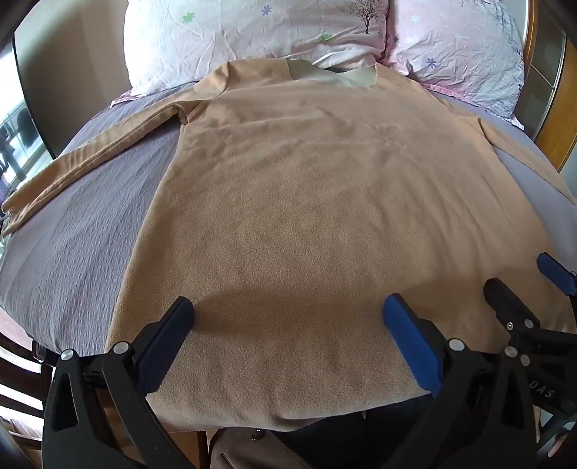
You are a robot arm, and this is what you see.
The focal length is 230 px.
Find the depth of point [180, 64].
Depth: 0.296 m.
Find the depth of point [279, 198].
Depth: 0.155 m.
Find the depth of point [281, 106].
Depth: 0.244 m.
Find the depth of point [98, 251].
Depth: 0.134 m.
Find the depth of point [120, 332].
Depth: 0.094 m.
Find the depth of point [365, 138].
Depth: 0.204 m.
